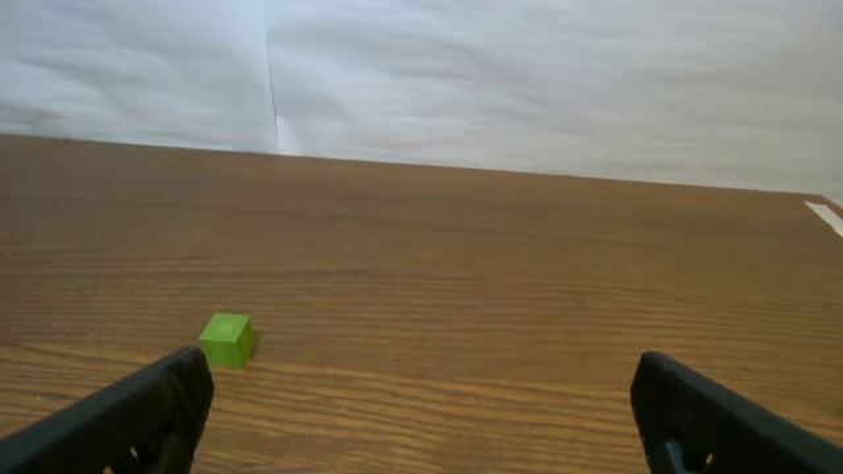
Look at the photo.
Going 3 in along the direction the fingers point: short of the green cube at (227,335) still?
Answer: yes
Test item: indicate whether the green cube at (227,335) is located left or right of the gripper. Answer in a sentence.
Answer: From the hand's current position, the green cube at (227,335) is to the left.
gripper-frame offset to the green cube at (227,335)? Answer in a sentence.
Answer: It's 5.5 in to the left, 5.1 in down and 6.3 in forward in the gripper's frame.
